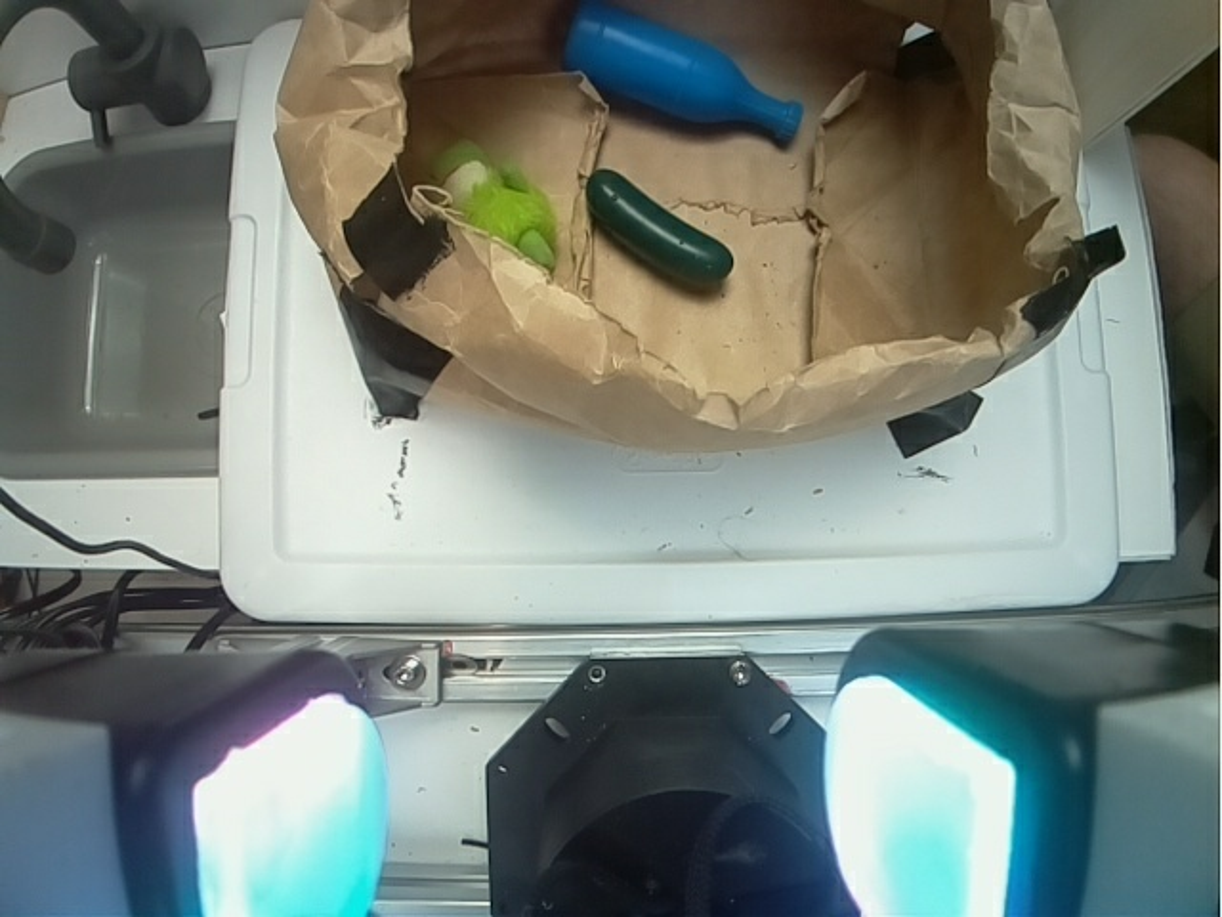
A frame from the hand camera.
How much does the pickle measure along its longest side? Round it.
Estimated 7 cm.
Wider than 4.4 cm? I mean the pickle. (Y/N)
N.
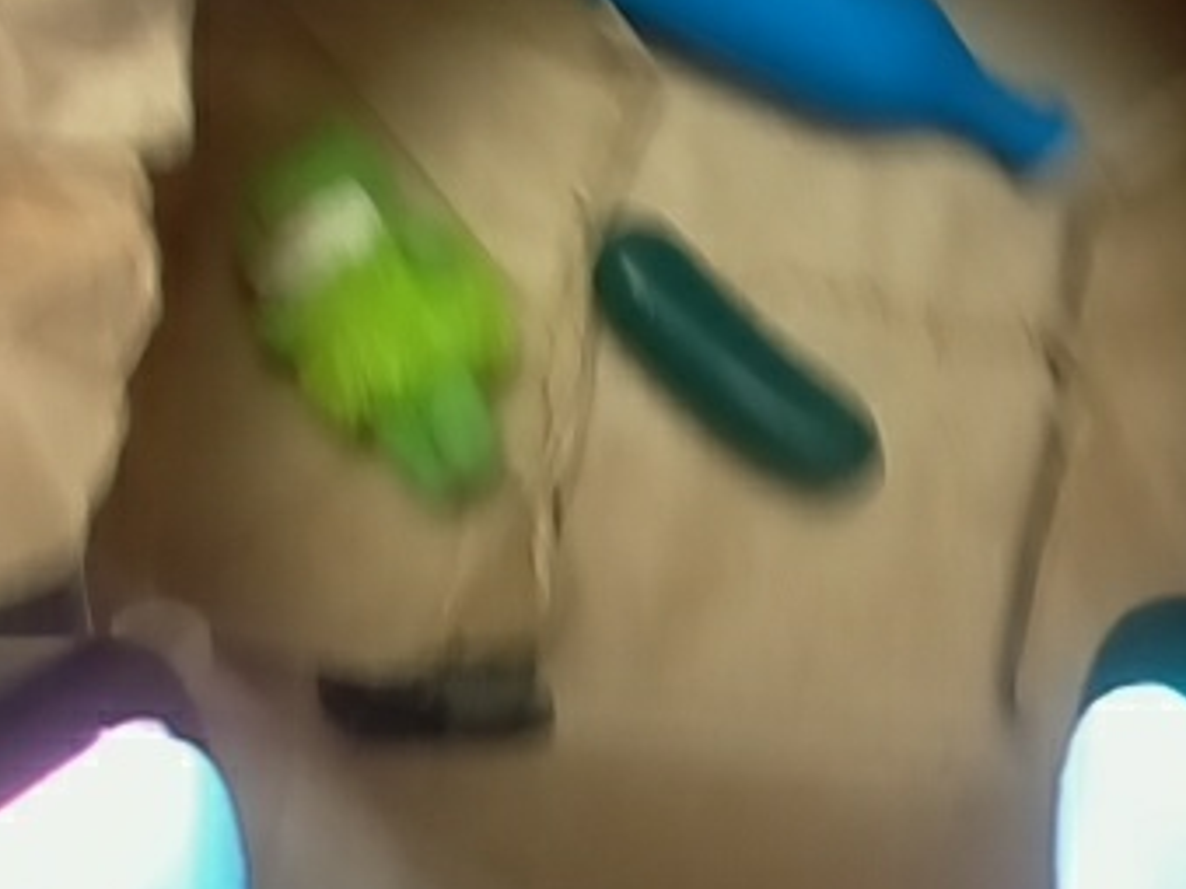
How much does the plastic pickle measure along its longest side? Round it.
Estimated 7 cm.
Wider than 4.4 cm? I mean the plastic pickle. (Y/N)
N.
